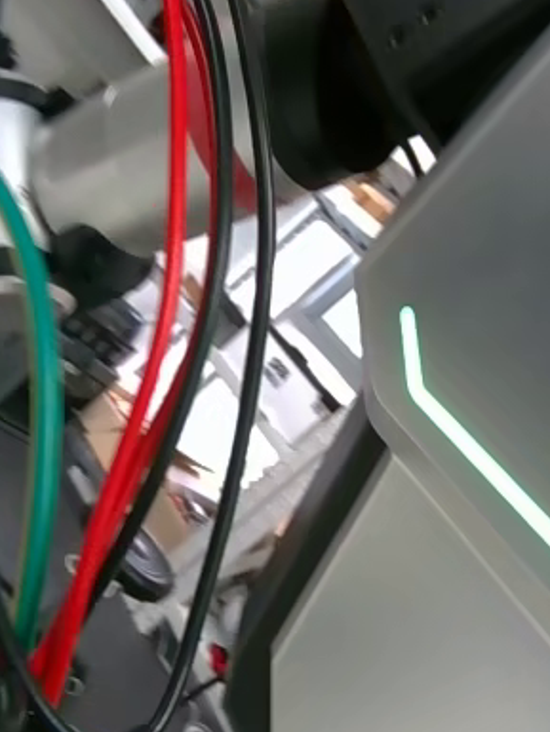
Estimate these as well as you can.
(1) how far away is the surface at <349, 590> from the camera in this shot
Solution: approximately 20.2 cm
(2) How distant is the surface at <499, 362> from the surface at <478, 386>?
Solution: approximately 0.7 cm
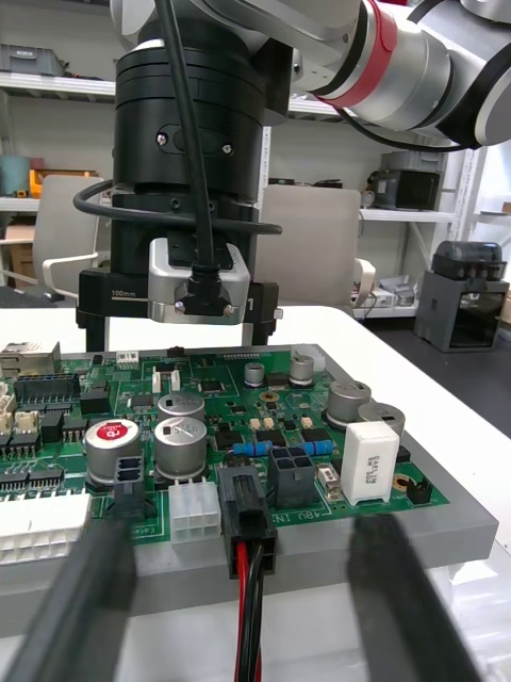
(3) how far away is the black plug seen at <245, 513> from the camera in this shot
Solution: approximately 11.2 cm
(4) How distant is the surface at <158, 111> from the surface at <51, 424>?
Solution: approximately 15.5 cm
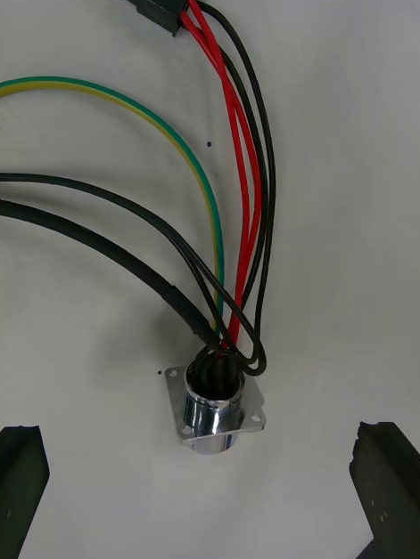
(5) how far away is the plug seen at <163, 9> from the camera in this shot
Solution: approximately 10.0 cm
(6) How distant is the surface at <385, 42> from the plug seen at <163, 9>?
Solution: approximately 7.6 cm
